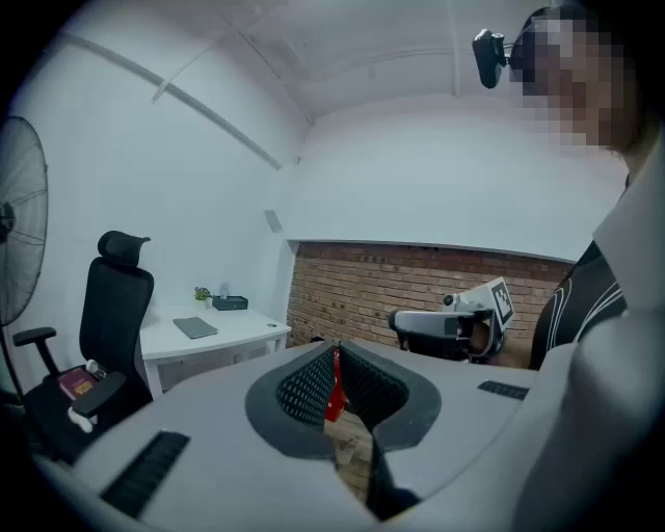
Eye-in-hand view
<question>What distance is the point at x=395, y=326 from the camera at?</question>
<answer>0.16 metres</answer>
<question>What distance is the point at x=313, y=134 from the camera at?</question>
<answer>1.52 metres</answer>
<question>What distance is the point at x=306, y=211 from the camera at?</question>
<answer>1.35 metres</answer>
